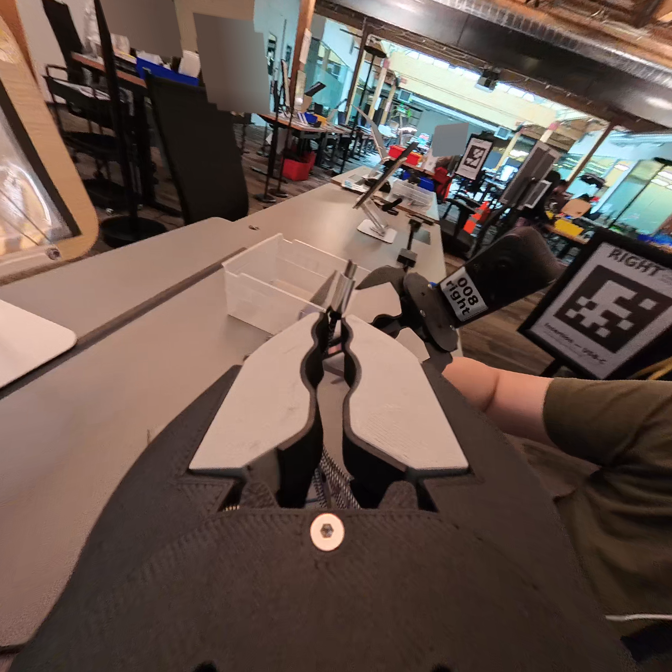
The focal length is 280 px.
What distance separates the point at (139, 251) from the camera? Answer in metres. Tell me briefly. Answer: From where the picture was taken, the point at (139, 251) is about 0.580 metres away.
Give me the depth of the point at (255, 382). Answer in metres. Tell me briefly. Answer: The point at (255, 382) appears at a camera distance of 0.088 metres.
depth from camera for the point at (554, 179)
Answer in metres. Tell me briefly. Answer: The distance from the camera to the point at (554, 179) is 3.530 metres.
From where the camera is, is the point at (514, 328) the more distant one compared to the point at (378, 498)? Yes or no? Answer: Yes
